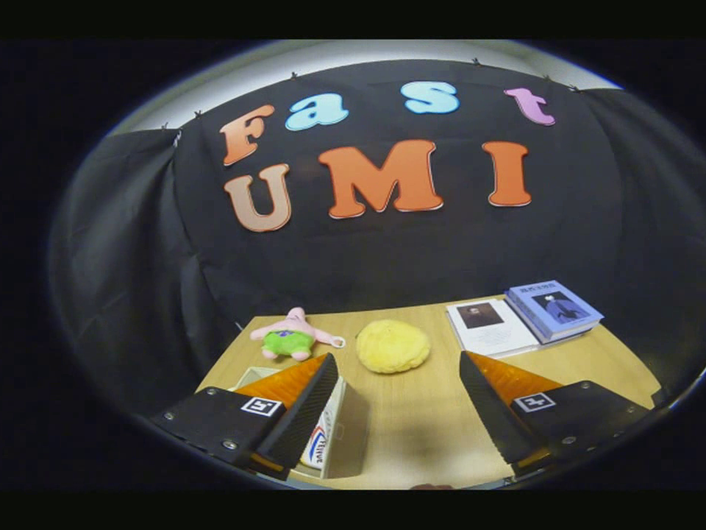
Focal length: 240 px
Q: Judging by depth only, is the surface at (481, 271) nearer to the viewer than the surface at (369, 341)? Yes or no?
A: No
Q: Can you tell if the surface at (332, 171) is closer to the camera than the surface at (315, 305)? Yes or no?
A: Yes
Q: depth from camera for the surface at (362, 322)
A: 0.743 m or so.
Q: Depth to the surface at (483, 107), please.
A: About 0.544 m.
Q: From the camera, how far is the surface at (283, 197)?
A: 0.786 m or so.
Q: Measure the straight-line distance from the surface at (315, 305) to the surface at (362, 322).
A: That's roughly 0.259 m.
